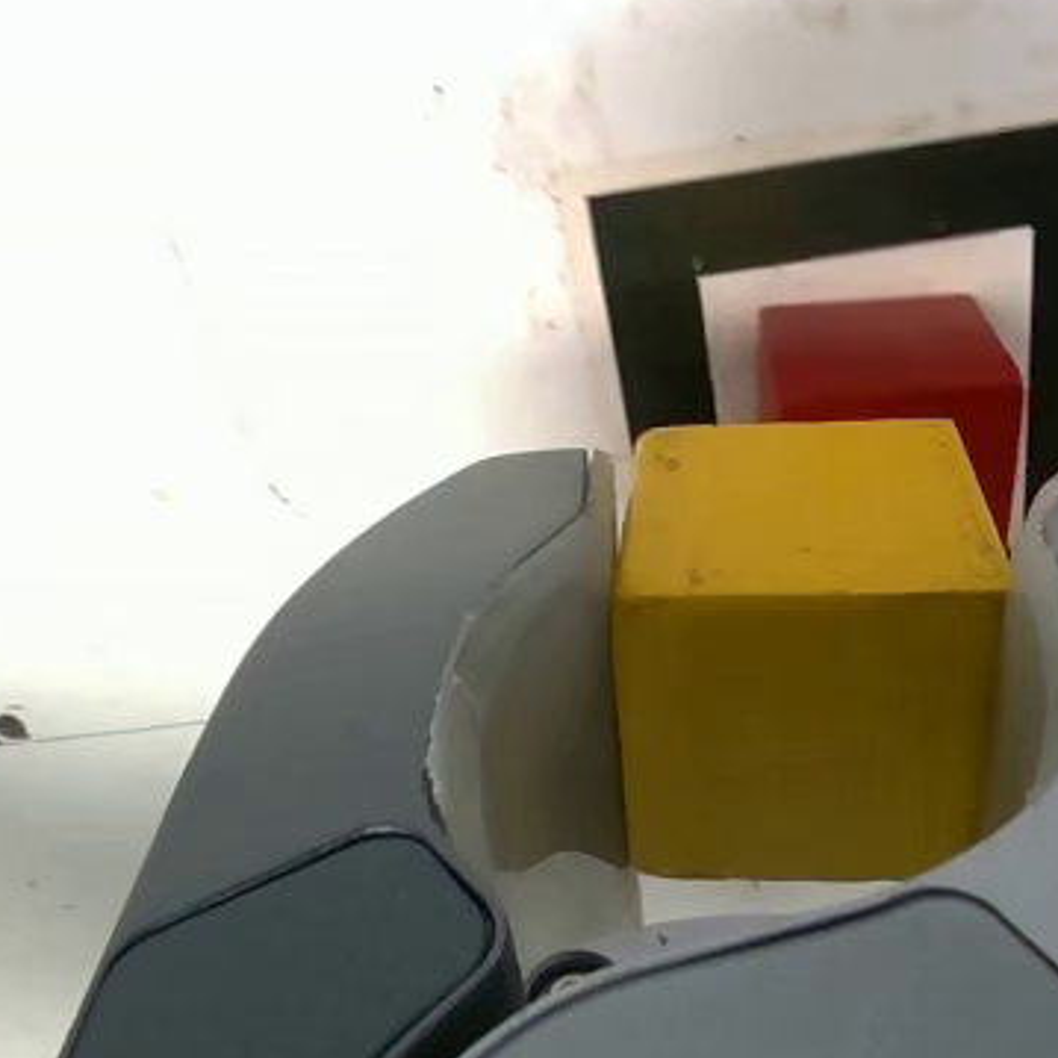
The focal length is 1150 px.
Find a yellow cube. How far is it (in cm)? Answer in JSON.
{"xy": [814, 652], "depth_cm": 11.2}
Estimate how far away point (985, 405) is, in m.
0.184
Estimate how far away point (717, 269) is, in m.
0.214
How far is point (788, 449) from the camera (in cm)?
13.6
